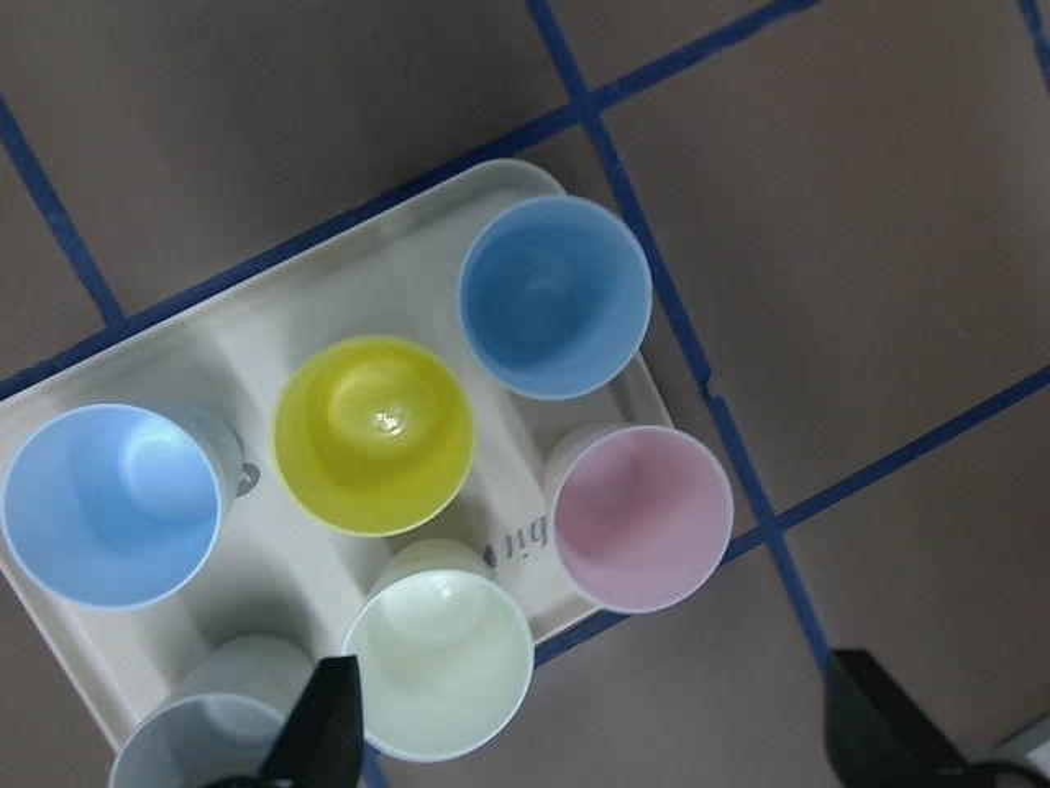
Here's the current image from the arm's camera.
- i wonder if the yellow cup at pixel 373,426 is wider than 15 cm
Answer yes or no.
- no
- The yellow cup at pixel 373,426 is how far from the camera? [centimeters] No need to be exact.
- Close to 35 cm.
